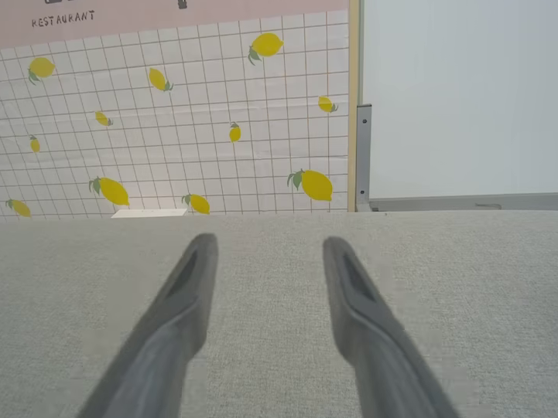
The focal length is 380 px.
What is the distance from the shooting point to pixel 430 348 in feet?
0.950

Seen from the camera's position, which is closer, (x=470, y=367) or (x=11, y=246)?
(x=470, y=367)

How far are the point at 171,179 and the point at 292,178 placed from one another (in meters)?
0.338

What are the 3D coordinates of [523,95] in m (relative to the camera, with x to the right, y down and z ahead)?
(0.644, -0.300, 1.039)

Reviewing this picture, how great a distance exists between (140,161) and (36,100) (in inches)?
12.54

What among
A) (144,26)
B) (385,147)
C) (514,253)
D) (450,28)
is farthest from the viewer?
(385,147)

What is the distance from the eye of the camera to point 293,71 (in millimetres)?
906

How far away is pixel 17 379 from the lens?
11.19 inches

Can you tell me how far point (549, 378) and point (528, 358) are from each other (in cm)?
1.8

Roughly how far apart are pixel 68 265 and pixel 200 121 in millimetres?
626

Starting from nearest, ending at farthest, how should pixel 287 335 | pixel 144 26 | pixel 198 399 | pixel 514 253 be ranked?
1. pixel 198 399
2. pixel 287 335
3. pixel 514 253
4. pixel 144 26

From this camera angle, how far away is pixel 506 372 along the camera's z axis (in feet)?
0.880

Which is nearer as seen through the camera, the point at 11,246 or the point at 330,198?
the point at 11,246

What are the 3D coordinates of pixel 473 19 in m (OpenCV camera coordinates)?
(0.483, -0.472, 0.974)

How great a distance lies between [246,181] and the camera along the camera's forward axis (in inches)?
40.87

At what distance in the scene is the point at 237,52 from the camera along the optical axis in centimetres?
90.0

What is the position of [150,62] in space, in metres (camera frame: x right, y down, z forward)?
(-0.314, -0.361, 0.924)

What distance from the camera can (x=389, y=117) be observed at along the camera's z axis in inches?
43.22

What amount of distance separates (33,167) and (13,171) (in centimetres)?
7.4

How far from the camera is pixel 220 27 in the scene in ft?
2.885

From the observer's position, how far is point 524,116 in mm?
1061

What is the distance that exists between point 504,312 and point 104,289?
1.196 feet

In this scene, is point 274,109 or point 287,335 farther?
point 274,109
